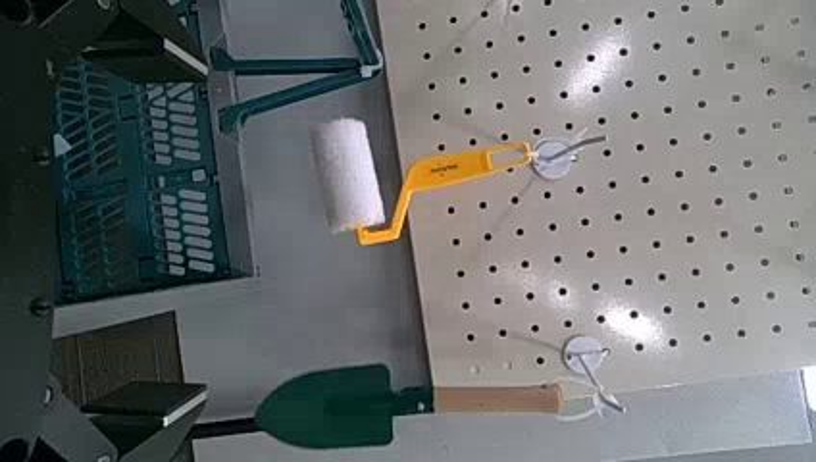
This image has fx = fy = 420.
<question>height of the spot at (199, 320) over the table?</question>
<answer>Its height is 0.0 cm.</answer>
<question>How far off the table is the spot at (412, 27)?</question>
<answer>Its height is 3.0 cm.</answer>
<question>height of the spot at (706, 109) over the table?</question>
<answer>Its height is 3.2 cm.</answer>
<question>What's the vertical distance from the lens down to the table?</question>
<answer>The camera is at 41.2 cm.</answer>
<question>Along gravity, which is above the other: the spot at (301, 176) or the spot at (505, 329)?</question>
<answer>The spot at (505, 329) is higher.</answer>
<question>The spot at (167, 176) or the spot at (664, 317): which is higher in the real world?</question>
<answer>The spot at (167, 176) is higher.</answer>
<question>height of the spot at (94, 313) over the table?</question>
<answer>Its height is 24.9 cm.</answer>
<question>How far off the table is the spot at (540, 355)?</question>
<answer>It's 3.1 cm up.</answer>
